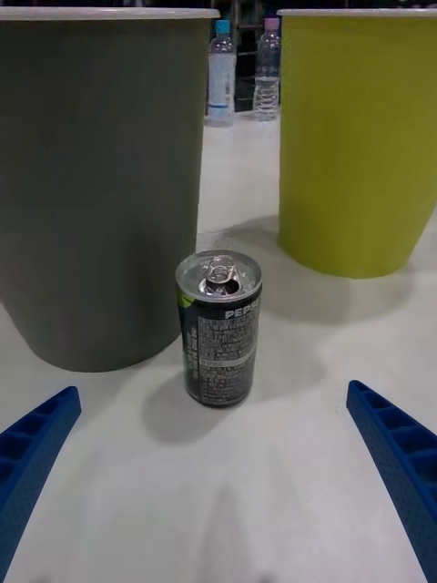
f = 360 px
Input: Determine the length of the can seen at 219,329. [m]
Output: 0.111 meters
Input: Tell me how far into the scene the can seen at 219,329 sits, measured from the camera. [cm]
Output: 20.8 centimeters
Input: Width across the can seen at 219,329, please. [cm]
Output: 4.8 centimeters
